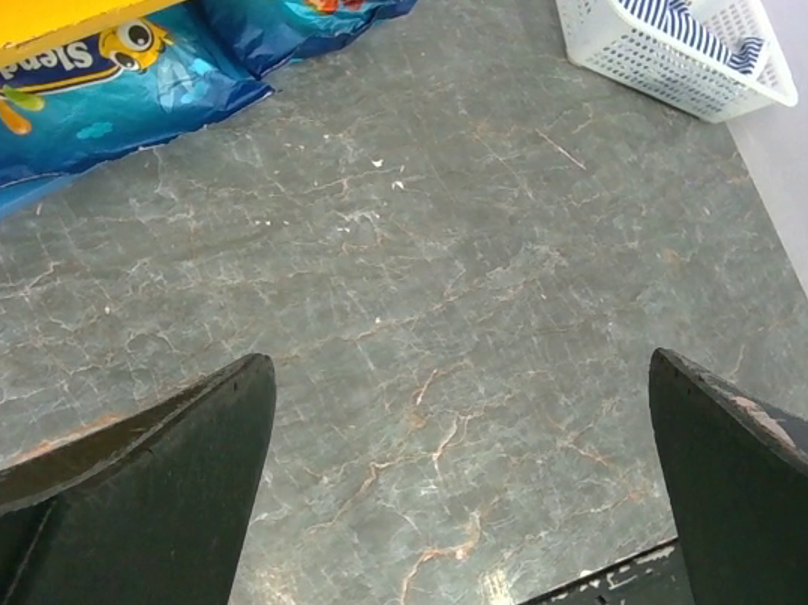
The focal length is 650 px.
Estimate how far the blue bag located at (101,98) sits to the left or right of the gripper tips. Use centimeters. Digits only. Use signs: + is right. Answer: -21.3
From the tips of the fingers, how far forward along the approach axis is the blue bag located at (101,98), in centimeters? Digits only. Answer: 24.8
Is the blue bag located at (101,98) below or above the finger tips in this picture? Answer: above
